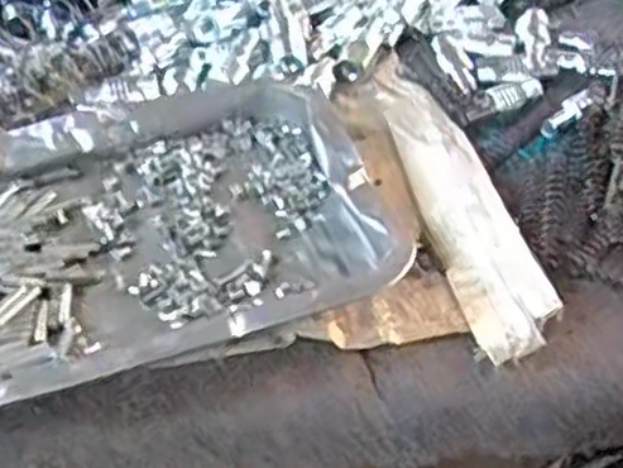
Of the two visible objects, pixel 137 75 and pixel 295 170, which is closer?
pixel 295 170

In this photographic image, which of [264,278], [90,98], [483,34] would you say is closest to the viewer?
[264,278]

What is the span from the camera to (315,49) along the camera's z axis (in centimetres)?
60.0

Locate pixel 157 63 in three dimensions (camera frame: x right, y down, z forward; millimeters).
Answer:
(-96, -105, 582)

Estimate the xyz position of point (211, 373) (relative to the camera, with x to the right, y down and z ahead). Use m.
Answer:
(-0.046, 0.066, 0.421)

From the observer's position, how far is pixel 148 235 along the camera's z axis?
480 millimetres

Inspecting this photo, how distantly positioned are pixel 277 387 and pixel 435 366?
7.5 centimetres

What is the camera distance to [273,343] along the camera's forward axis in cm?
42.4

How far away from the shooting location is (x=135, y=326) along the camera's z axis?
1.437 feet

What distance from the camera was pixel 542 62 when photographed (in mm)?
591

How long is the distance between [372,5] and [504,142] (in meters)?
0.157

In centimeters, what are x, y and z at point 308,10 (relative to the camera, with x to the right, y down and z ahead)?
(-0.1, -14.7, 61.5)

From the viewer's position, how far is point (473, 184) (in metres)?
0.496

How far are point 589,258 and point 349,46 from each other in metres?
0.221

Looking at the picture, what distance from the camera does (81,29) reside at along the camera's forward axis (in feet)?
1.999

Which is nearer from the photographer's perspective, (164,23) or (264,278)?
(264,278)

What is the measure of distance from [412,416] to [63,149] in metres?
0.248

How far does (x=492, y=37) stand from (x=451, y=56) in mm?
41

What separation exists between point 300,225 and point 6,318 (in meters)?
0.152

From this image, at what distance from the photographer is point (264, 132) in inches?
20.81

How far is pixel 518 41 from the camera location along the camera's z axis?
1.987 ft

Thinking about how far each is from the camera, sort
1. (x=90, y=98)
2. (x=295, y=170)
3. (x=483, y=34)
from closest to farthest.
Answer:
(x=295, y=170) < (x=90, y=98) < (x=483, y=34)
